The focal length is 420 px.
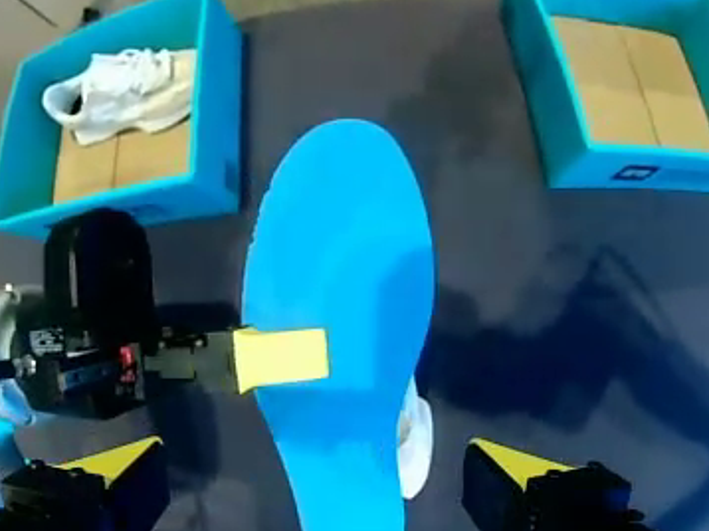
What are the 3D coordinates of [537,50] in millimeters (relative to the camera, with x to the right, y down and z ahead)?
(232, -269, 436)

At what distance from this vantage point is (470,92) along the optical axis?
53.0 centimetres

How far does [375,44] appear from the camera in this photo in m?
0.553

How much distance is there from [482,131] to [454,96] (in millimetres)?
63

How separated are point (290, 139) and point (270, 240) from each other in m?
0.395

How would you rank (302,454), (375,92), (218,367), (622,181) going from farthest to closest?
(375,92)
(622,181)
(302,454)
(218,367)

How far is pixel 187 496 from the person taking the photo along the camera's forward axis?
500 mm

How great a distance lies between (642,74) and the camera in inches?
19.76

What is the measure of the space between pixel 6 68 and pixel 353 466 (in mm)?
2063

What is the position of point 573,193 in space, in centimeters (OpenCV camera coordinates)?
(29.3, -10.0, 49.9)

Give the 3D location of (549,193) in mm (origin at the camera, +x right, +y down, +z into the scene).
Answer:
(257, -97, 502)

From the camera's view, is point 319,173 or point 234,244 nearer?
point 319,173

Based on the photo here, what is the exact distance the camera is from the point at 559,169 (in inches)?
17.80

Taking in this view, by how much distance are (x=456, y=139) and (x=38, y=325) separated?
1.647 feet

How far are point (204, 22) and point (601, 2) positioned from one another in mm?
579

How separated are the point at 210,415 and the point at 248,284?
402mm

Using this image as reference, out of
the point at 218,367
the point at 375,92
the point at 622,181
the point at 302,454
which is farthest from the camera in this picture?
the point at 375,92

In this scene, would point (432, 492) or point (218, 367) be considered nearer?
point (218, 367)

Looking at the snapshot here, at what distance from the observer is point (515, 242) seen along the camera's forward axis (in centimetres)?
50.0

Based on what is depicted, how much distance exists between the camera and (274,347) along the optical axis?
17.0 cm

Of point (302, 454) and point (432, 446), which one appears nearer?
point (302, 454)

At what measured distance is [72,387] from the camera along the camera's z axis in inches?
5.34

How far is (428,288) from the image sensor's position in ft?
0.600
